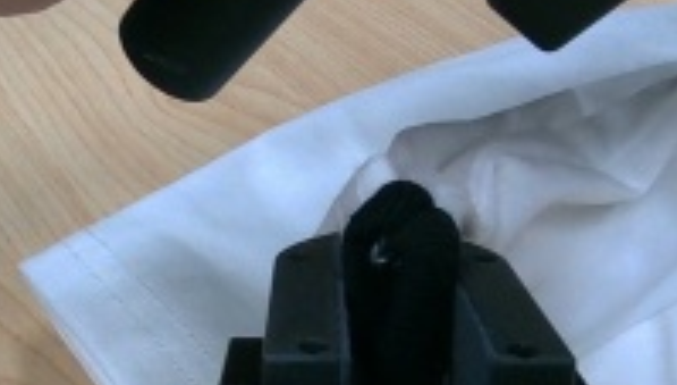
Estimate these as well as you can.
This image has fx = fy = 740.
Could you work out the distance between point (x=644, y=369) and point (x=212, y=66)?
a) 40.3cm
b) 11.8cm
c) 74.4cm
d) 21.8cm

b

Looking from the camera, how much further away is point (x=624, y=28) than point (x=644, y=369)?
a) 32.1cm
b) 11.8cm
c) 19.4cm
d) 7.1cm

b

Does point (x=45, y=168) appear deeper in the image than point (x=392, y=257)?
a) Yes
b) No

a

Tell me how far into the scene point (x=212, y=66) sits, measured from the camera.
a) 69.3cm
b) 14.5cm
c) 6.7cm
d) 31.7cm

b

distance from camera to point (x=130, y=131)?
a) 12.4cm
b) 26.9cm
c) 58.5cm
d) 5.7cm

b

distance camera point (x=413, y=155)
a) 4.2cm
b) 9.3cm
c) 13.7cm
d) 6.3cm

c

